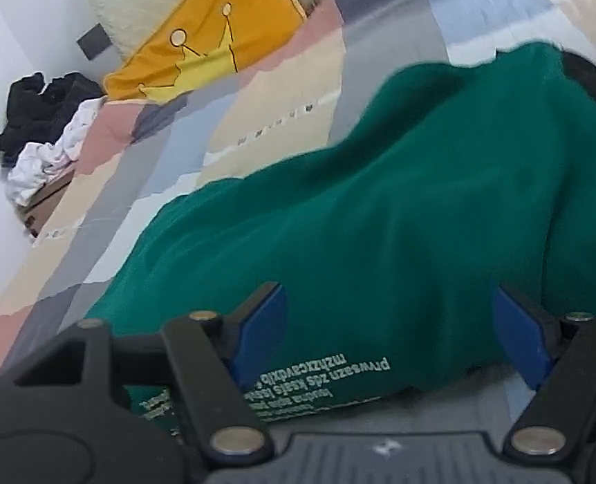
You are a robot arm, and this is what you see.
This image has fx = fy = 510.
Q: How much distance separates the camera from the surface at (153, 182)?
A: 152.4 centimetres
B: 87.4 centimetres
A: B
Q: How far is the surface at (423, 227) from where the picture was taken?
A: 15.8 centimetres
B: 23.8 centimetres
C: 10.4 centimetres
A: B
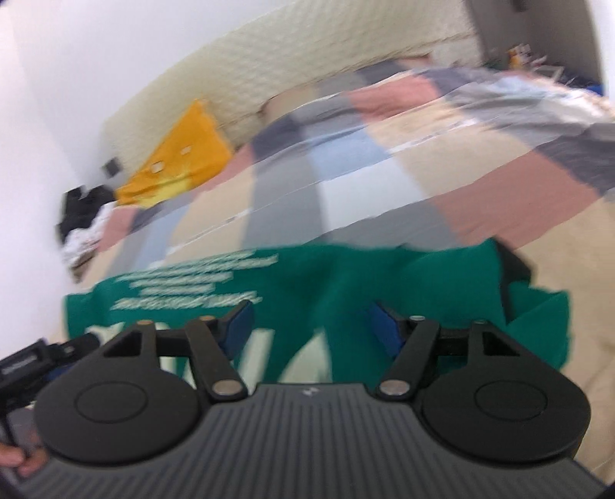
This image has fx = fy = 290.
Q: How much distance separates the camera from the surface at (117, 271)?
A: 71.4 centimetres
B: 130.3 centimetres
A: A
Q: How far is the surface at (313, 204) from where the picture was taken?
A: 30.2 centimetres
B: 51.7 centimetres
A: B
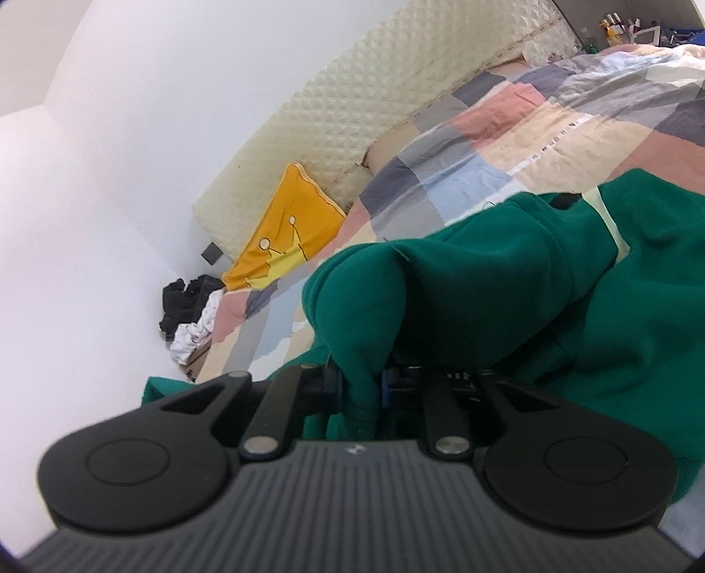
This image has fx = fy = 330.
Q: How much distance separates the camera from the surface at (113, 399)?
A: 104.0 centimetres
B: 160.8 centimetres
A: A
Q: How far is the surface at (354, 140) from where the picture was taken?
A: 52.1 centimetres
B: 112.1 centimetres
A: B
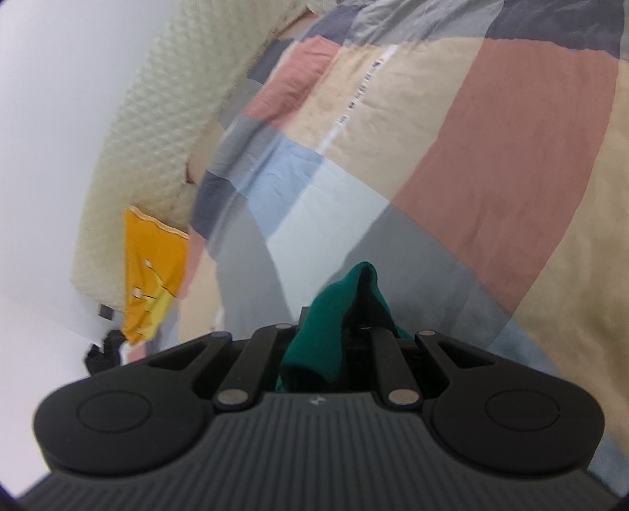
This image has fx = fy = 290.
Q: How much distance separates the camera from the surface at (536, 197)?
A: 15.6 centimetres
B: 33.0 centimetres
A: A
Q: How far is the surface at (442, 10) from where the picture was taken?
A: 52.3 centimetres
B: 31.1 centimetres
C: 87.9 centimetres
A: B
